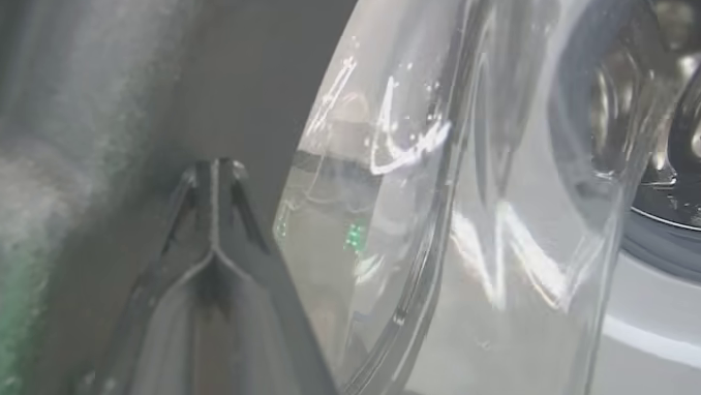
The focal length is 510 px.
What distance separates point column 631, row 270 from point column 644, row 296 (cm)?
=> My estimate is 3.0 centimeters.
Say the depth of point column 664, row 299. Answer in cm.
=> The depth is 57.3 centimeters.
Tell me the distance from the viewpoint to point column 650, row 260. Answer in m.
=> Estimated at 0.561 meters.
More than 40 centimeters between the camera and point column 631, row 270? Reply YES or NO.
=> YES
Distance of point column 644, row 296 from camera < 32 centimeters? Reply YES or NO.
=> NO
